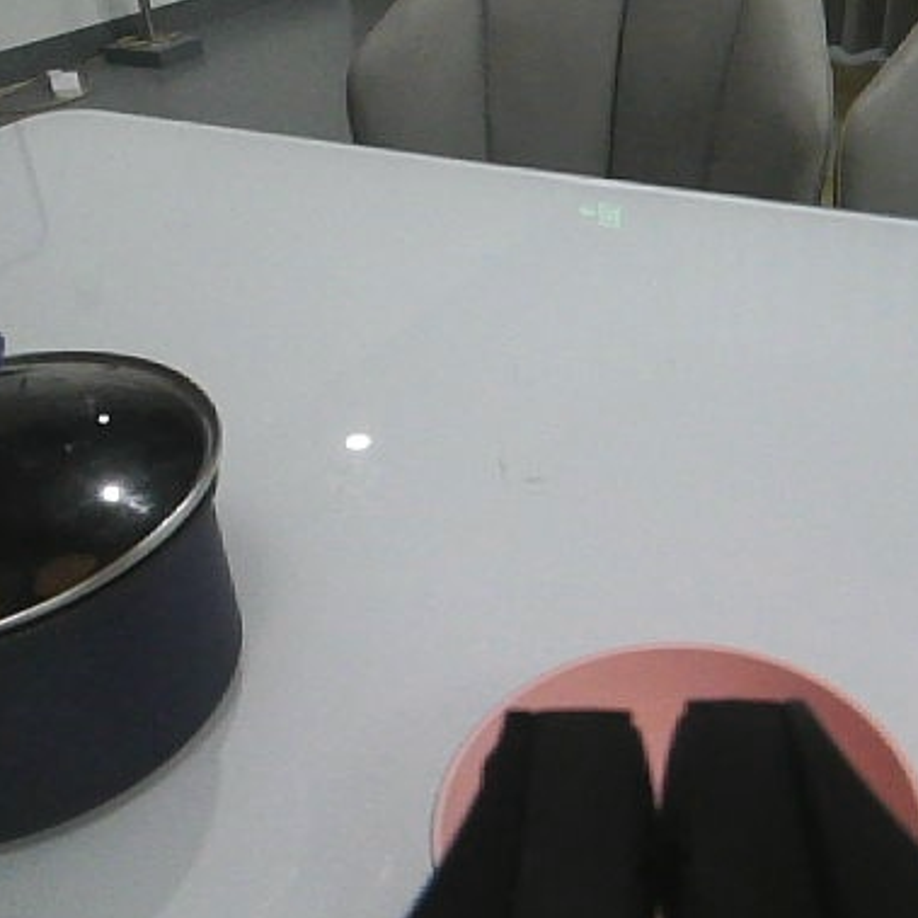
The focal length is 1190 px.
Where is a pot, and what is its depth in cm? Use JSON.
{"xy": [52, 609], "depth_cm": 35.0}
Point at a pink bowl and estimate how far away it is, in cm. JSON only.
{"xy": [650, 681], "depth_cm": 37.9}
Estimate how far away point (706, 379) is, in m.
0.65
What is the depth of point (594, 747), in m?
0.10
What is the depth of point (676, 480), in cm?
56.8
